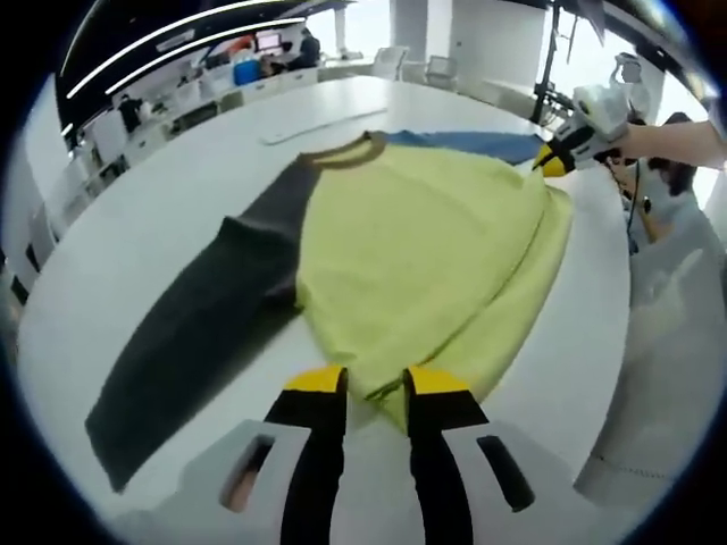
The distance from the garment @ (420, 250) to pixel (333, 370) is 12.5 centimeters.
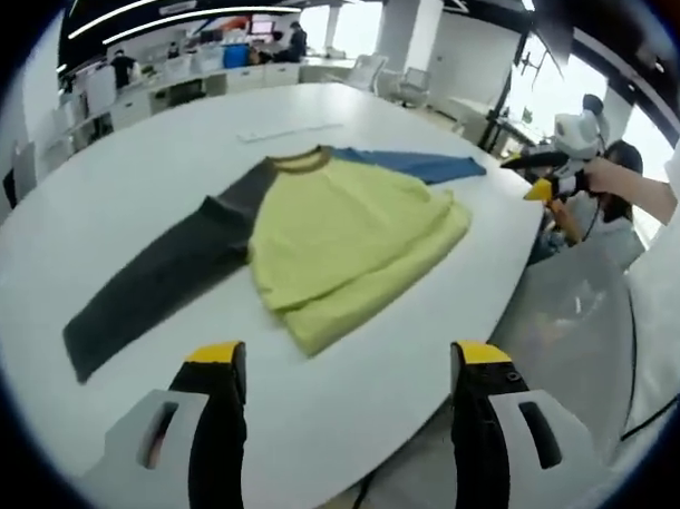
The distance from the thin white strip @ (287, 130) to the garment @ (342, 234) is 37.4 centimeters.
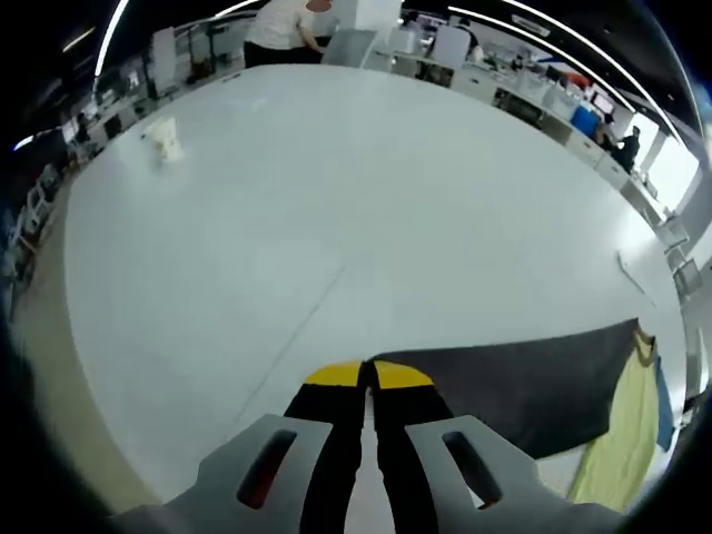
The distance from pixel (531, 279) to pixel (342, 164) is 27.1 centimeters.
